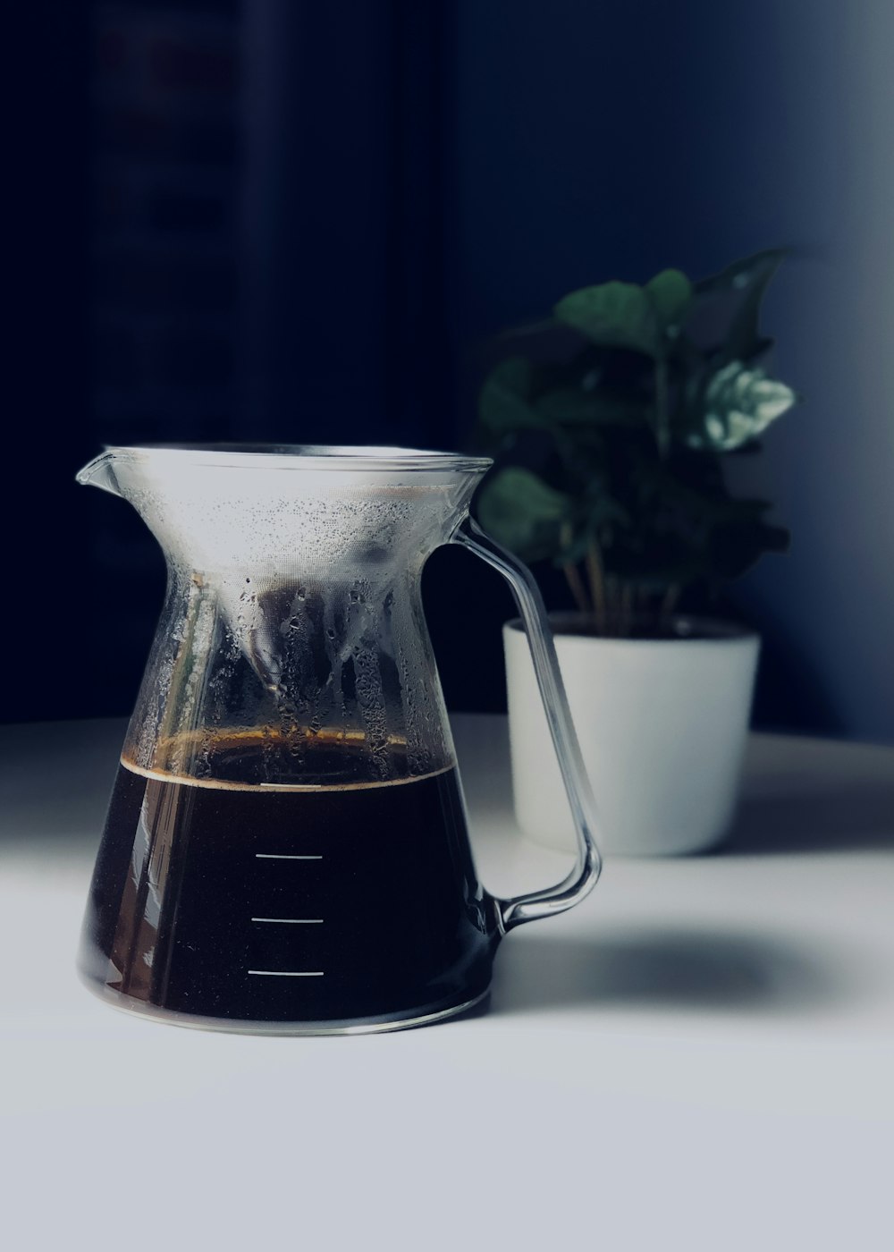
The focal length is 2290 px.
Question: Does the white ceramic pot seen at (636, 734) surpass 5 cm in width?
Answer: yes

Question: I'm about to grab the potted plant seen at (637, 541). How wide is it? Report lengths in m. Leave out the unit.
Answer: 0.120

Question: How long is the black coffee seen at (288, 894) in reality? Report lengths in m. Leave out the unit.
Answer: 0.112

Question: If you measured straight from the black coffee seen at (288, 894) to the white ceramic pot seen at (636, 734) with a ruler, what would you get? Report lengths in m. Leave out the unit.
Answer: 0.247

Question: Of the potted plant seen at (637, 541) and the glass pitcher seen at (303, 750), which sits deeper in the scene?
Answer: potted plant

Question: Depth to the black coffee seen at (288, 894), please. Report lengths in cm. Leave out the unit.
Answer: 63.5

